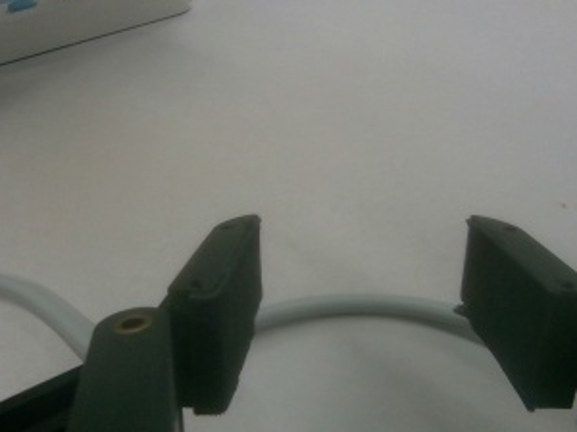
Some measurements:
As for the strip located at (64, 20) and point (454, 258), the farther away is the strip located at (64, 20).
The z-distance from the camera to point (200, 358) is 72 millimetres.
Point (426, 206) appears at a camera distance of 183 millimetres.
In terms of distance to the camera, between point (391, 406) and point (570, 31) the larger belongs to point (570, 31).
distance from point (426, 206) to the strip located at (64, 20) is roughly 295 millimetres
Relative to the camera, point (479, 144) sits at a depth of 203 millimetres.
